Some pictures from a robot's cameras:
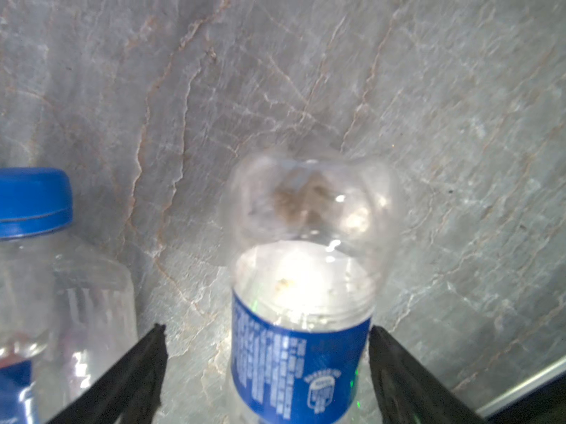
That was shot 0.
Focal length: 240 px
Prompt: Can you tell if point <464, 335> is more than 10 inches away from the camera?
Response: No.

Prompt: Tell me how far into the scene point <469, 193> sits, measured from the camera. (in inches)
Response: 4.8

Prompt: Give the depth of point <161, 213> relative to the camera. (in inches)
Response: 4.9

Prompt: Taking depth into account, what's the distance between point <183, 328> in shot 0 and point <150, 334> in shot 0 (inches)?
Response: 2.7

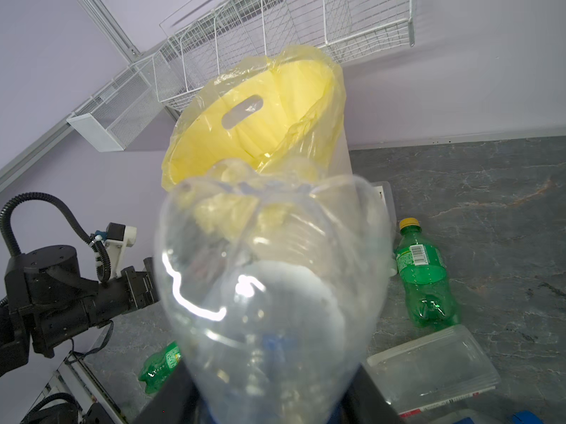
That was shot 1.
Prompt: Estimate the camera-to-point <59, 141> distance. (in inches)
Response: 22.0

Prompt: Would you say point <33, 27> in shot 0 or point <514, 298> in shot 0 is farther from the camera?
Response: point <514, 298> in shot 0

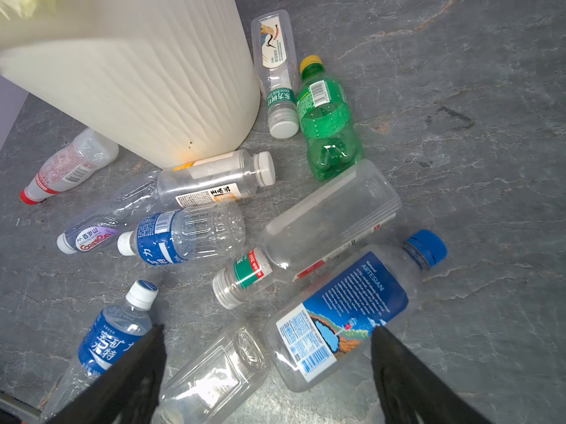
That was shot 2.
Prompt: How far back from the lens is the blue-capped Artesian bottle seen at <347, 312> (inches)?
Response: 8.0

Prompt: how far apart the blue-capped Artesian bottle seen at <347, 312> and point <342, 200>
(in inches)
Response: 3.7

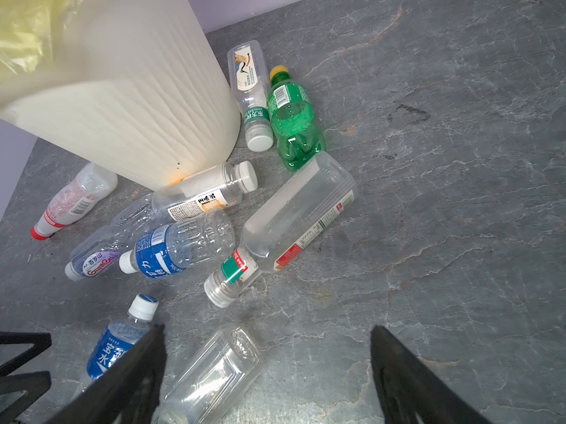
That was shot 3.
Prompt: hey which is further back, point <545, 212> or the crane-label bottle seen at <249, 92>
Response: crane-label bottle seen at <249, 92>

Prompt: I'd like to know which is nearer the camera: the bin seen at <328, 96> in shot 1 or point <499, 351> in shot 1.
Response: bin seen at <328, 96> in shot 1

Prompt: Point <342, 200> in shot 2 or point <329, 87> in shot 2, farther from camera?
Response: point <329, 87> in shot 2

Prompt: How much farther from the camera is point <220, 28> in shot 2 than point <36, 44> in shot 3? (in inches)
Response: 3.3

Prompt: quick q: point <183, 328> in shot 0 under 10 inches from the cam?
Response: Yes.

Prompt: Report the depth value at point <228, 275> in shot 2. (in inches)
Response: 10.0

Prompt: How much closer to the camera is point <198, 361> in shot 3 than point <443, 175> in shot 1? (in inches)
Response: 10.0

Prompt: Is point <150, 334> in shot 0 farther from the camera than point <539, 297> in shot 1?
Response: No.

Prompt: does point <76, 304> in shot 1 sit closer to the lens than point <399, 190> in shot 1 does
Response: Yes.

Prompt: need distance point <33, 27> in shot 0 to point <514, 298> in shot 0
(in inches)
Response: 10.7

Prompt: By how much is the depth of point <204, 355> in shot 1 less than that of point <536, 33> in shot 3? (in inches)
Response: 9.6

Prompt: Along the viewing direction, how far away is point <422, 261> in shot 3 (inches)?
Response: 10.6

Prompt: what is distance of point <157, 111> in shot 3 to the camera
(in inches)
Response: 9.8

